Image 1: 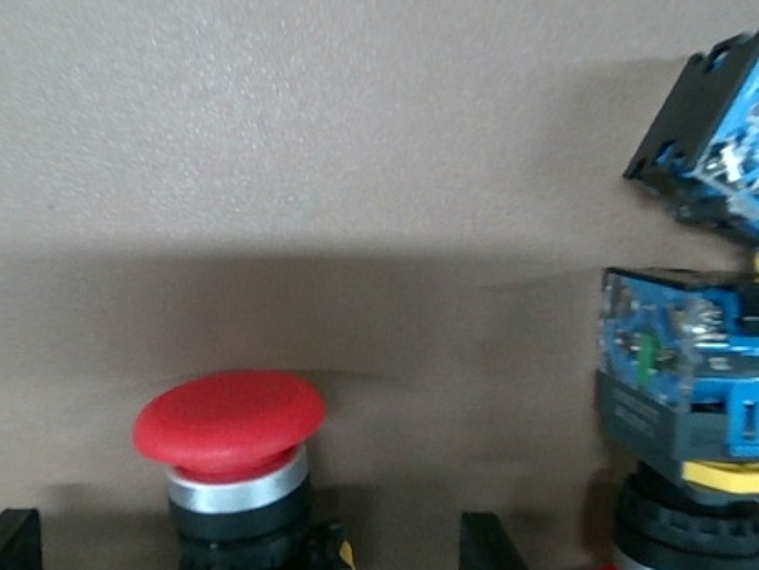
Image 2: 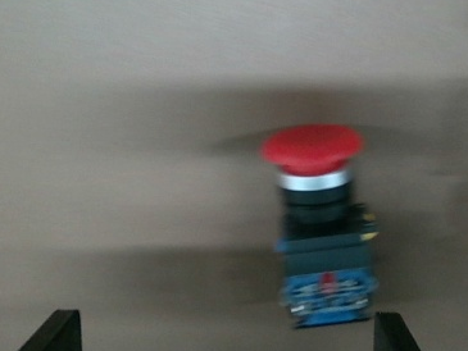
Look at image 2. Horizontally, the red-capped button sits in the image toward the right.
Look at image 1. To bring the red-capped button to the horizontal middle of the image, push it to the right.
